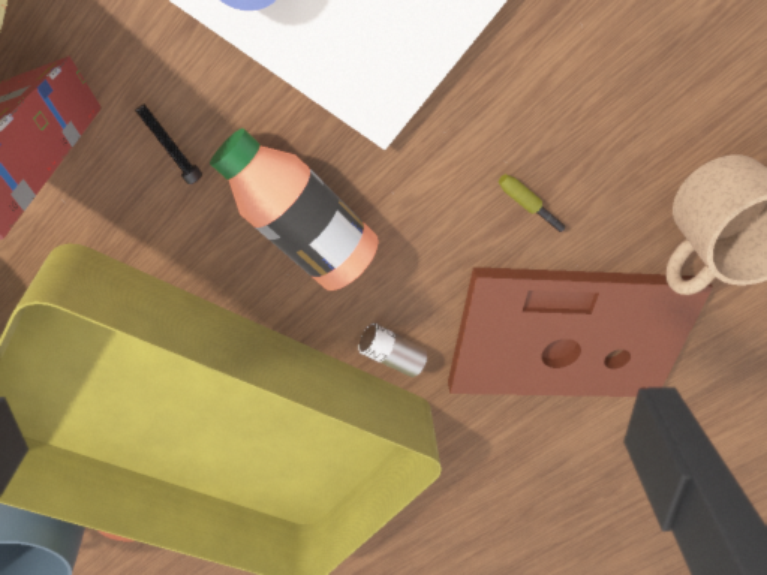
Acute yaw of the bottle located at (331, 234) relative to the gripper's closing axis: 51 deg
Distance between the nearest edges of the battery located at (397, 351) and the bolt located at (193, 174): 7 in
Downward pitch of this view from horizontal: 53 deg
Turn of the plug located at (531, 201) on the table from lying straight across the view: 41 deg
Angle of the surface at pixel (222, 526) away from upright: 0 deg
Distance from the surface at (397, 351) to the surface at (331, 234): 5 in
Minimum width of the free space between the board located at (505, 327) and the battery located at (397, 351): 1 in
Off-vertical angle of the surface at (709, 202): 2 deg
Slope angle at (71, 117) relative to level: 90 deg
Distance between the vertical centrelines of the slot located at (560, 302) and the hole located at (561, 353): 2 in
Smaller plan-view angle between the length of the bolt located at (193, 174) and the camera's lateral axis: 63 deg
